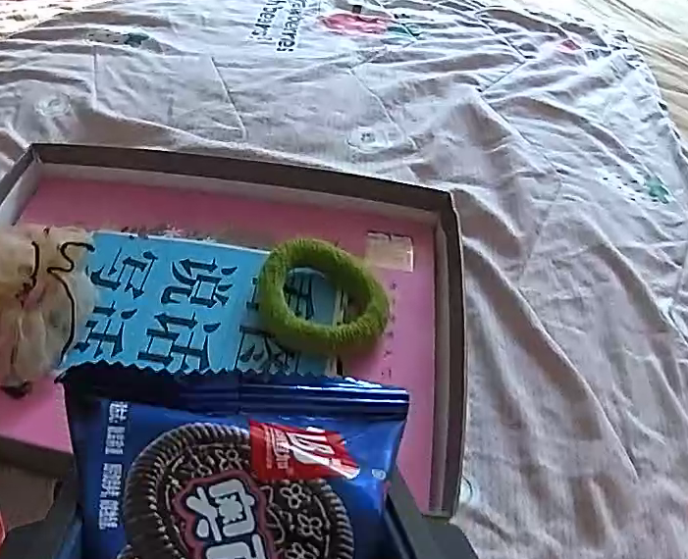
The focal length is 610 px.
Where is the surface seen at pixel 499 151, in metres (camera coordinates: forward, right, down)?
(0.482, 0.130, -0.105)

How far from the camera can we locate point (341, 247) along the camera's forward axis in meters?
0.397

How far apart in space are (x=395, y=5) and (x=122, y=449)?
0.740 m

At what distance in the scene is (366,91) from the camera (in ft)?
1.732

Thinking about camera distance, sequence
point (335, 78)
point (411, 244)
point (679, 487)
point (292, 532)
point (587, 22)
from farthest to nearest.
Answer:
point (587, 22) > point (335, 78) > point (411, 244) > point (679, 487) > point (292, 532)

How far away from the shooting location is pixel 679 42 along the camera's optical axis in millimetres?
883

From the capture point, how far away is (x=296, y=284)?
14.62 inches

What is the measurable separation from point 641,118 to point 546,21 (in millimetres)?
245

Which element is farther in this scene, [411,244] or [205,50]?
[205,50]

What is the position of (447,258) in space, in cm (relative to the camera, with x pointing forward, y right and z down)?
(38.3, 6.6, -1.4)

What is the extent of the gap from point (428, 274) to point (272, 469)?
0.298 m

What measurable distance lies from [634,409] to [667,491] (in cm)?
5.6

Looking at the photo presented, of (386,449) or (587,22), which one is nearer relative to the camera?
(386,449)

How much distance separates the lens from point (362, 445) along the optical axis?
110 mm

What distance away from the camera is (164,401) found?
105mm

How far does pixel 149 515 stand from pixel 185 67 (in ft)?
1.696

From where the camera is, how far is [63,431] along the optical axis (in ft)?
0.920

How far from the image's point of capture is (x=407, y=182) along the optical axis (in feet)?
1.337

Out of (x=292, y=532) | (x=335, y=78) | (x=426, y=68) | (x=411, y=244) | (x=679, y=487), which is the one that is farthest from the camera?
(x=426, y=68)

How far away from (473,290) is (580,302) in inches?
3.11

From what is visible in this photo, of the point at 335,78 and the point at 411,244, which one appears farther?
the point at 335,78

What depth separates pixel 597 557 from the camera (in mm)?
265

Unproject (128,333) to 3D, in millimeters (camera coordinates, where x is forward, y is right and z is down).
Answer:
(329, -123, 31)
